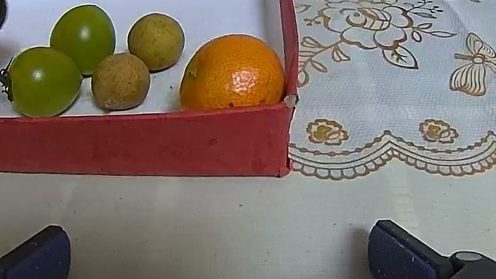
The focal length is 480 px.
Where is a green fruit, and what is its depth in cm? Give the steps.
Position in the image: (40, 81)
Endpoints: (12, 102), (73, 60)
Size in the image = √((73 - 12)² + (102 - 60)²) = 74 px
True size ≈ 3.4 cm
Depth = focal length × true size / size in the image = 480 × 3.4 / 74 = 22.1 cm
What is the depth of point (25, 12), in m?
0.312
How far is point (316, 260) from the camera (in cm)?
15.1
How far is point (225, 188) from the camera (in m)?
0.180
